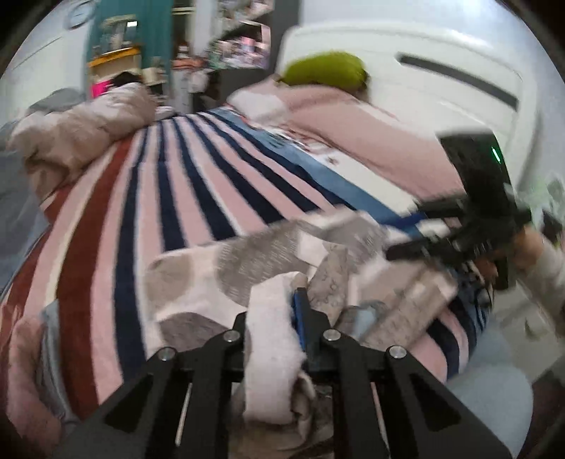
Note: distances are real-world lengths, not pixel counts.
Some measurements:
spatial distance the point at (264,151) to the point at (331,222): 14.5 inches
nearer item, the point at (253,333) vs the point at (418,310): the point at (253,333)
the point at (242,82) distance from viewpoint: 45.7 inches
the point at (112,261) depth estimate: 8.7 inches
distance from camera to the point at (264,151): 21.1 inches
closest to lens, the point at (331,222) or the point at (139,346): the point at (139,346)
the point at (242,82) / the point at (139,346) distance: 60.2 inches
